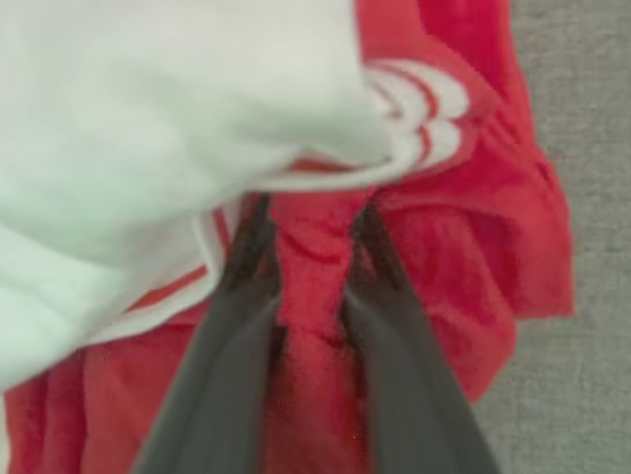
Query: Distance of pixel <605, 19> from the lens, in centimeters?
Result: 11.0 centimeters
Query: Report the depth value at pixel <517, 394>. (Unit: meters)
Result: 0.129 meters
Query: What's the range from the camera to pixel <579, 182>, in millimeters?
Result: 118 millimeters
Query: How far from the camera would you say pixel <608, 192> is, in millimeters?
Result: 117 millimeters
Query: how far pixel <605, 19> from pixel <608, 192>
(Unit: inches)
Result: 1.4 inches
